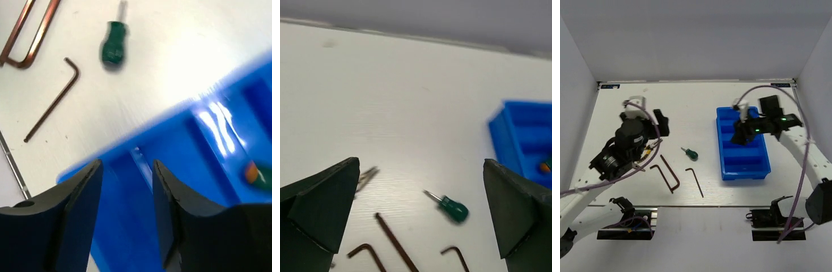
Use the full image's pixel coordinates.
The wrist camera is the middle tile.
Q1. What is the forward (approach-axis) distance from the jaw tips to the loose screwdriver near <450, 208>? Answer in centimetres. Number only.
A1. 8

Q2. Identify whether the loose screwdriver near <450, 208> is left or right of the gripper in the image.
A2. right

